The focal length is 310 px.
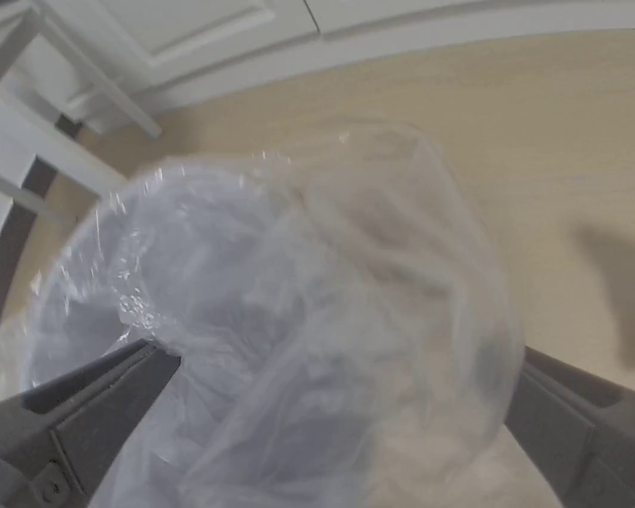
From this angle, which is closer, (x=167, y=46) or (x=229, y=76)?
(x=167, y=46)

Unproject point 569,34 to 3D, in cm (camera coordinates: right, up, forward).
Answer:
(39.5, 30.9, 31.2)

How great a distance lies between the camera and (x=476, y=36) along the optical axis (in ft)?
1.201

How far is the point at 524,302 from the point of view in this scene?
275 millimetres

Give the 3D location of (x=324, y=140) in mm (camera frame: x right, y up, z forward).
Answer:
(12, 165, 430)

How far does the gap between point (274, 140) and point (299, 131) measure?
0.047 m

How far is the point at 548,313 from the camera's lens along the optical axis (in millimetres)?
263

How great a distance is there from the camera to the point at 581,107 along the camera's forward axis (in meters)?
0.290

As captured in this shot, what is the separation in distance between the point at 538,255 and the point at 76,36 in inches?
32.81

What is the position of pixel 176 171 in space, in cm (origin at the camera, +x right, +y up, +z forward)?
(-7.3, 4.0, 14.7)

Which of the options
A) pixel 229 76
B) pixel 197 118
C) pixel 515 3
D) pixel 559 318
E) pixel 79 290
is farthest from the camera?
pixel 197 118

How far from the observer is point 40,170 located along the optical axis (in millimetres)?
788

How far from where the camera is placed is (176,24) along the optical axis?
1.309ft

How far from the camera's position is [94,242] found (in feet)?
0.544

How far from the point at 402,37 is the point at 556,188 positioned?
0.319 m

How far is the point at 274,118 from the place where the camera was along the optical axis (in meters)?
0.493

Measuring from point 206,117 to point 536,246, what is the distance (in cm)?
61.1

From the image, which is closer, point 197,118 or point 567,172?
point 567,172

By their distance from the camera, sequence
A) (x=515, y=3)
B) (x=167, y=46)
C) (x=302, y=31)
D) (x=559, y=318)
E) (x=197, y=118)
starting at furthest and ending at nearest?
1. (x=197, y=118)
2. (x=167, y=46)
3. (x=302, y=31)
4. (x=515, y=3)
5. (x=559, y=318)

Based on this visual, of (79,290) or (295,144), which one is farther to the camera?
(295,144)

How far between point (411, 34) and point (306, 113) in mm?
213

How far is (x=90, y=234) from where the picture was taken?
164 millimetres

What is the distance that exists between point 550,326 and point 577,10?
43.7cm
